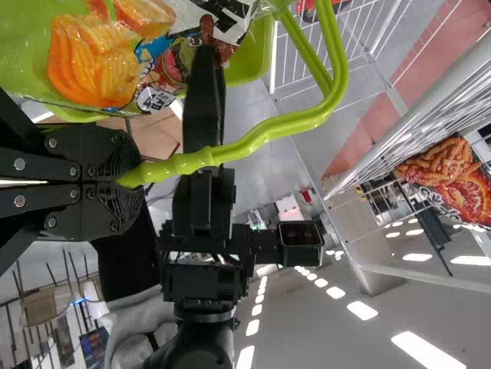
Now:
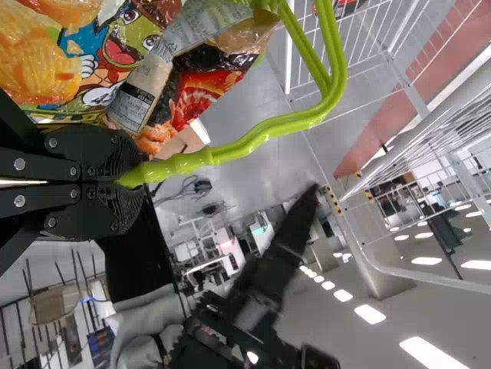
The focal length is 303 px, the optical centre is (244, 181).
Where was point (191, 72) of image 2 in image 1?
moved
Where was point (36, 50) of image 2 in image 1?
moved
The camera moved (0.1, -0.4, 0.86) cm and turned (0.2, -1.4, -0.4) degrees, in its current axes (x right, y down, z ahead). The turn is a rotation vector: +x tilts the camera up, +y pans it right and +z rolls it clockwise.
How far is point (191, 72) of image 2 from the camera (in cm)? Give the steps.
Match in image 1: it moved, so can't triangulate
Depth by eye ≈ 37.6 cm
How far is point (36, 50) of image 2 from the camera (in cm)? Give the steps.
Match in image 1: it moved, so can't triangulate
Depth by eye ≈ 20.4 cm
